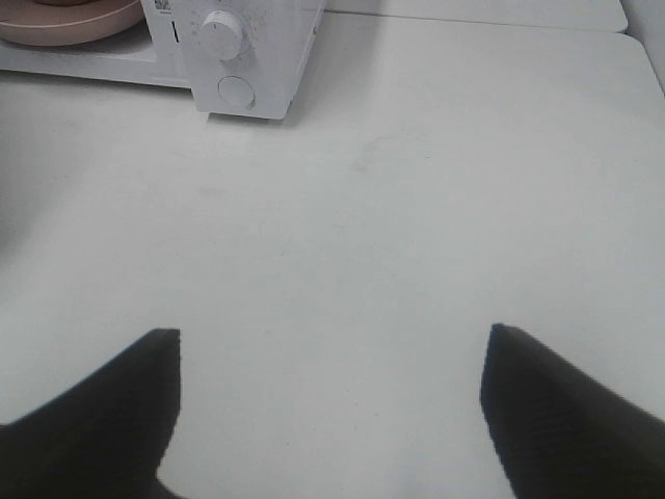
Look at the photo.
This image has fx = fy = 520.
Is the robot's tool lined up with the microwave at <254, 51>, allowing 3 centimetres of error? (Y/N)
N.
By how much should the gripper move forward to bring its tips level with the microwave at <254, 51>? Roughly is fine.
39 centimetres.
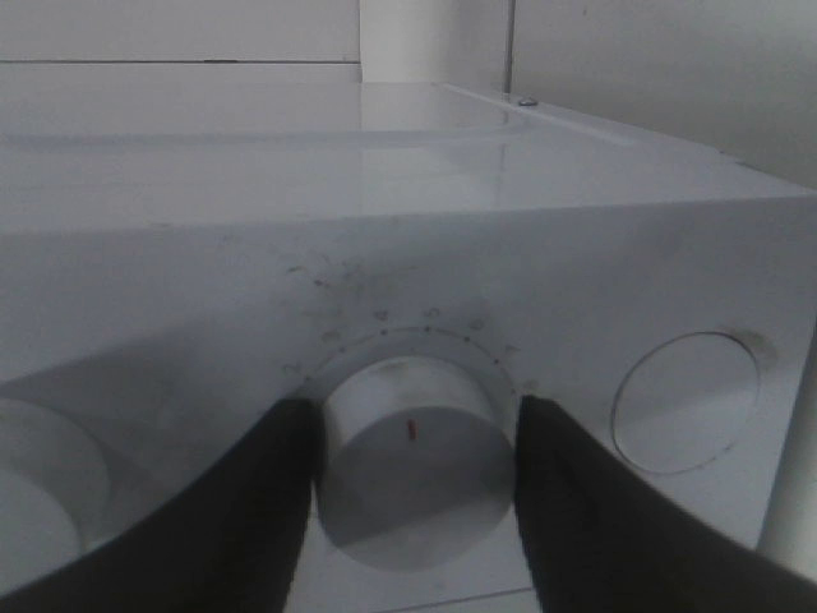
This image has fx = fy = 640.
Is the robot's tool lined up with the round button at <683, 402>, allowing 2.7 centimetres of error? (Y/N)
N.
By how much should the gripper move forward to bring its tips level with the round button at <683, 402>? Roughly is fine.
2 centimetres.
